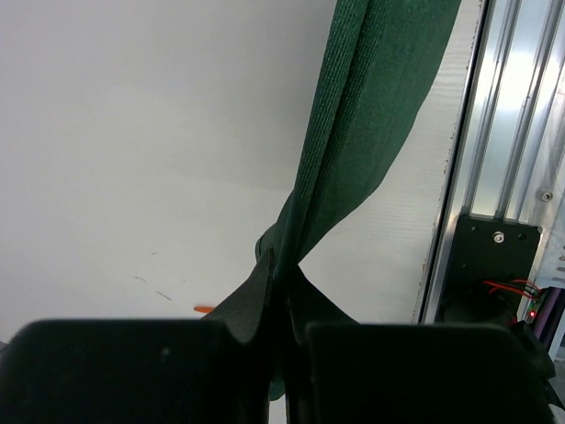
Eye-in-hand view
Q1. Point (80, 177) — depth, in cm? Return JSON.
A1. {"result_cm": 48.8}

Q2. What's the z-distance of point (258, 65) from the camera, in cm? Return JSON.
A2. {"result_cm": 36.6}

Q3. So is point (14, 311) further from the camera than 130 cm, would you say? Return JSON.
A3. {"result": false}

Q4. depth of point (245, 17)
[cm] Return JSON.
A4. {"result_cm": 35.6}

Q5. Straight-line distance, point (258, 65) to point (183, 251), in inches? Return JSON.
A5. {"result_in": 9.8}

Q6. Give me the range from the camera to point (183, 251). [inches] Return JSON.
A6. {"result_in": 18.5}

